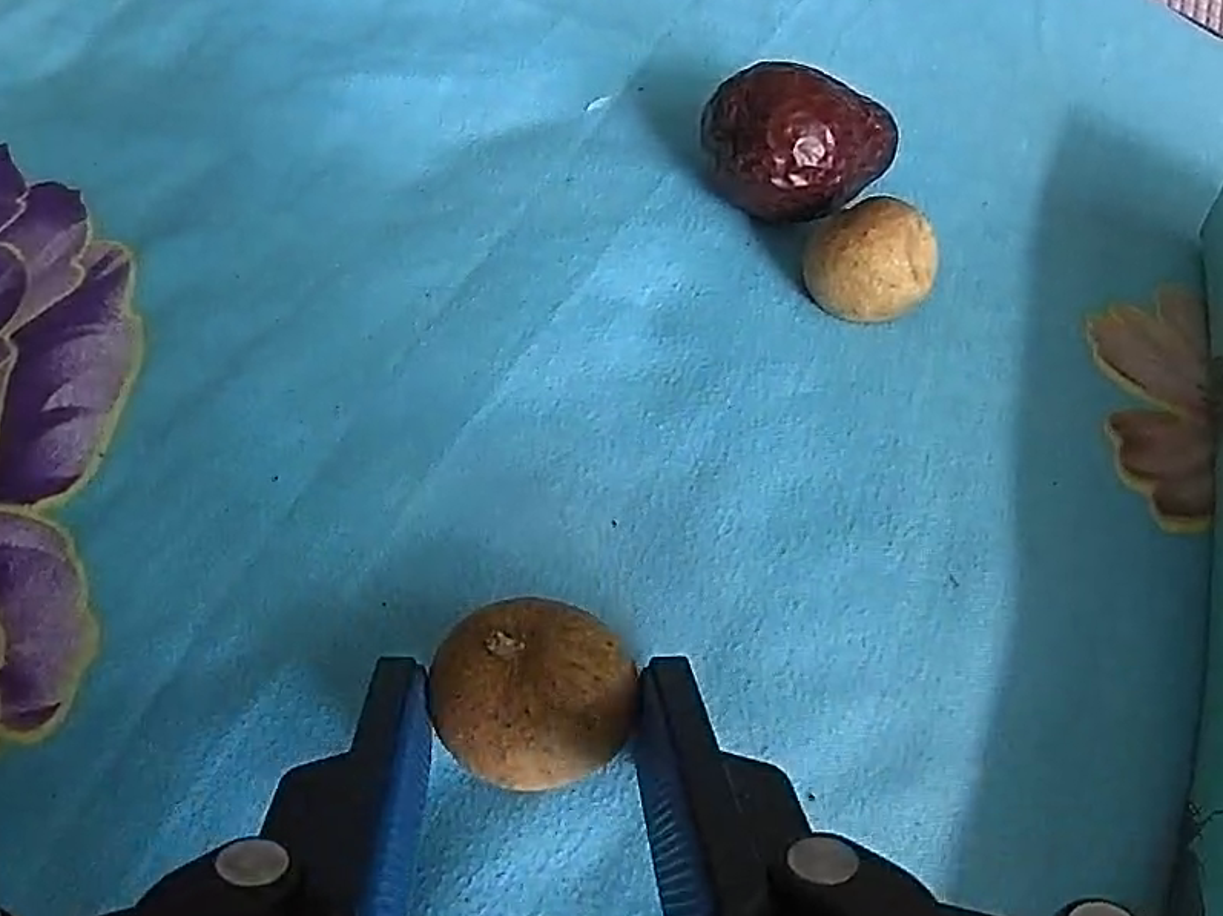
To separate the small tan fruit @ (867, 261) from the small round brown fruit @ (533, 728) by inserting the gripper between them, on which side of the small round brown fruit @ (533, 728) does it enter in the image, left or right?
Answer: Right
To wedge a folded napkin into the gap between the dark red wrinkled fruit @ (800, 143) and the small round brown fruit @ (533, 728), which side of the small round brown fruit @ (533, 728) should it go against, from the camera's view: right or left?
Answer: Right
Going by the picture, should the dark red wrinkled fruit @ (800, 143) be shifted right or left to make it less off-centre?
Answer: Left
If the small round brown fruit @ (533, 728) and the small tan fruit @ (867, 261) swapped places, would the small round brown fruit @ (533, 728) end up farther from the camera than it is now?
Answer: Yes
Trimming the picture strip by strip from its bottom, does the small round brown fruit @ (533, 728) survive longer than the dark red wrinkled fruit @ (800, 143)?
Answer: No
